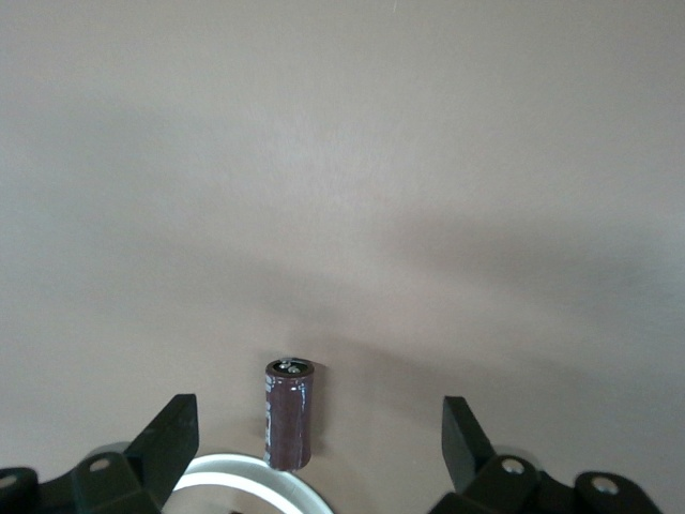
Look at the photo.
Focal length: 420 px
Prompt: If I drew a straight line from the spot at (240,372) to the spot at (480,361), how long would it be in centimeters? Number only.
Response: 15.5

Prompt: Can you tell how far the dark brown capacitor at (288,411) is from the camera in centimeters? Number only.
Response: 24.3

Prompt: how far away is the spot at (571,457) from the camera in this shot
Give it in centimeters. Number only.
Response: 23.8

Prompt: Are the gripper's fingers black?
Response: Yes, they are black.

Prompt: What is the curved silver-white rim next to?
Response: The curved rim is next to a dark brown cylindrical capacitor.

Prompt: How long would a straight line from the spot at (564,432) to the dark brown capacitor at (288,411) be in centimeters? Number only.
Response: 16.0

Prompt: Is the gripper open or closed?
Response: It is open.

